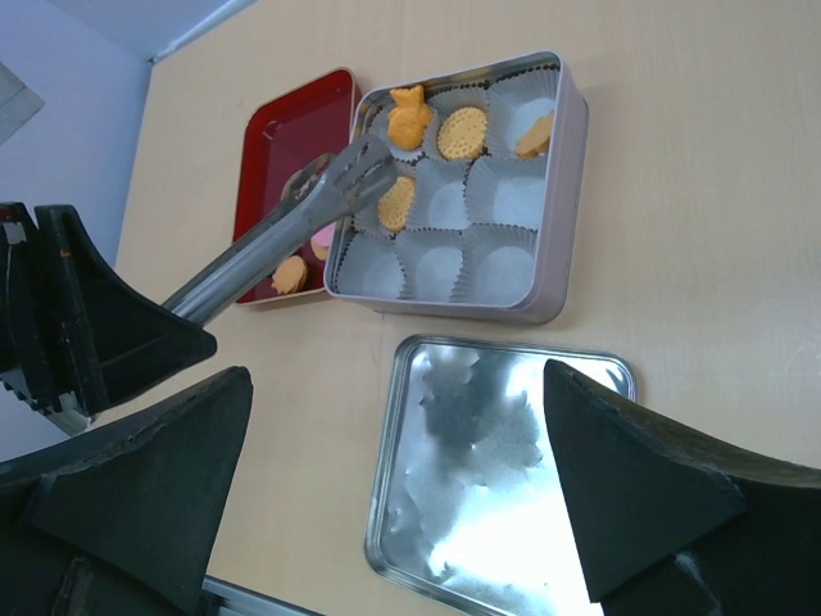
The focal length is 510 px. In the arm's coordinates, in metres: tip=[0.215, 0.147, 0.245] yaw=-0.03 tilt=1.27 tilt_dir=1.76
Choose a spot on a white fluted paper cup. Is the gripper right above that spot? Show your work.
White fluted paper cup: at (506, 186)
Where the gripper would land: (609, 433)
Gap right in the picture ~ -0.048 m
Gap up in the picture ~ 0.187 m
Picture right, in the arm's axes = (cos(yaw), sin(yaw)) = (cos(-0.03), sin(-0.03)) = (1.000, -0.030)
Picture up, in the arm's axes = (-sin(yaw), cos(yaw)) = (0.030, 1.000)
Move = gap right * picture right + gap up * picture up = -0.048 * (1.000, -0.030) + 0.187 * (0.030, 1.000) = (-0.042, 0.188) m
Target = tip + move = (0.215, 0.147) + (-0.042, 0.188) = (0.173, 0.335) m
Length of the move = sqrt((-0.042)**2 + 0.188**2) = 0.193 m
Lined up (within 0.02 m)? 0.193 >= 0.02, so no
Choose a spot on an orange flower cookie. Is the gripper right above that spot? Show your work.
Orange flower cookie: at (408, 118)
Where the gripper would land: (609, 433)
Gap right in the picture ~ -0.115 m
Gap up in the picture ~ 0.261 m
Picture right, in the arm's axes = (cos(yaw), sin(yaw)) = (cos(-0.03), sin(-0.03)) = (1.000, -0.030)
Picture up, in the arm's axes = (-sin(yaw), cos(yaw)) = (0.030, 1.000)
Move = gap right * picture right + gap up * picture up = -0.115 * (1.000, -0.030) + 0.261 * (0.030, 1.000) = (-0.107, 0.264) m
Target = tip + move = (0.215, 0.147) + (-0.107, 0.264) = (0.108, 0.411) m
Length of the move = sqrt((-0.107)**2 + 0.264**2) = 0.285 m
Lined up (within 0.02 m)? 0.285 >= 0.02, so no
